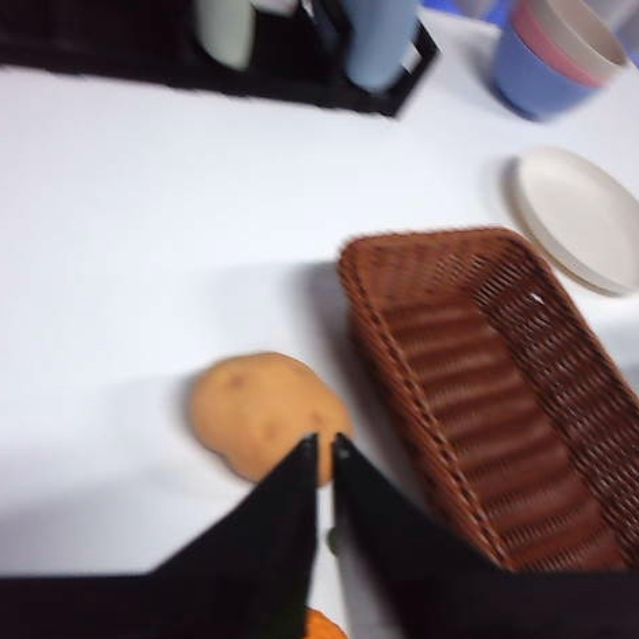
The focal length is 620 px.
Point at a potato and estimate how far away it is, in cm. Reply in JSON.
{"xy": [267, 416], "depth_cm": 31.7}
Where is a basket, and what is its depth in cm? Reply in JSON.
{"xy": [520, 411], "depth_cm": 45.8}
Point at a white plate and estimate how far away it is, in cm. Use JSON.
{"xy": [590, 220], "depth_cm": 69.3}
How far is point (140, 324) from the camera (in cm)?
37.8
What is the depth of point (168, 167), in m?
0.463
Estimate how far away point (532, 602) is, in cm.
5.4
